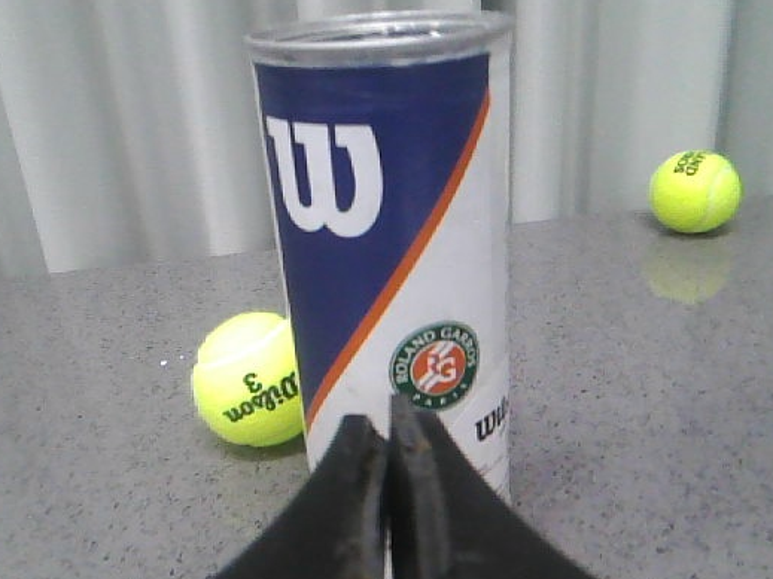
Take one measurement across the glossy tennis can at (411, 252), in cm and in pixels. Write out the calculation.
Physical size ≈ 6.7 cm
Endpoints: (281, 252), (507, 253)
Size in pixels = √((507 - 281)² + (253 - 252)²) = 226 px
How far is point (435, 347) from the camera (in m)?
0.210
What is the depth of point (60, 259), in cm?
62.0
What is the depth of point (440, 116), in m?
0.181
